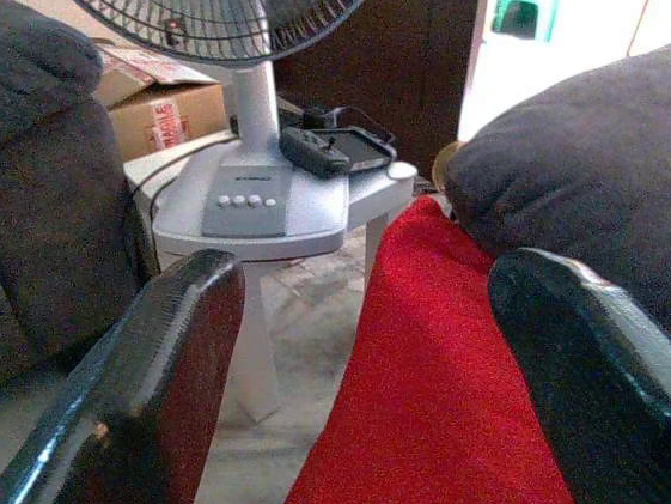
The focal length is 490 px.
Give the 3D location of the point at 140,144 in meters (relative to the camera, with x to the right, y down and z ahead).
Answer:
(-0.340, -0.188, 0.833)

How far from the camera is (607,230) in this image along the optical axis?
29.4 centimetres

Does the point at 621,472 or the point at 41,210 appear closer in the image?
the point at 621,472

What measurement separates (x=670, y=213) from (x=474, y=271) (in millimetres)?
126

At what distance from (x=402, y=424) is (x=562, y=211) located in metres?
0.185

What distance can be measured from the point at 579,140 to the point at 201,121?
2.341 feet

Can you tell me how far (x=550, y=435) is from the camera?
0.080 metres

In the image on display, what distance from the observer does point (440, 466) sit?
1.066 feet

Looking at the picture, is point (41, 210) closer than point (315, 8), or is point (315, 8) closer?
point (315, 8)

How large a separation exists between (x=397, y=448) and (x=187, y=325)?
0.321 meters

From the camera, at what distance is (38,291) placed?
731 mm

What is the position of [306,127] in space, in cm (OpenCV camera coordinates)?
(-4.8, -20.7, 79.6)

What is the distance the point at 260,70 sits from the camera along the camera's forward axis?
0.600 metres

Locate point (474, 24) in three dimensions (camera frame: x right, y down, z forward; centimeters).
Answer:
(30.8, -50.5, 105.2)

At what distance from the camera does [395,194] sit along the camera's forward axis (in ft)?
2.426

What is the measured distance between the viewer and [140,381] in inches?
2.34

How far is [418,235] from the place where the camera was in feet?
1.275

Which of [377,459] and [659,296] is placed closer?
[659,296]

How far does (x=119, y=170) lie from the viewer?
0.752m

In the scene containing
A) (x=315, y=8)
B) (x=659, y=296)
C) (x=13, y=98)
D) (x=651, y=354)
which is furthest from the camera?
(x=13, y=98)

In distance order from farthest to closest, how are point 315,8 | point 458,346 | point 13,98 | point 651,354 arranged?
point 13,98 > point 315,8 > point 458,346 > point 651,354

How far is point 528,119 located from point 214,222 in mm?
369
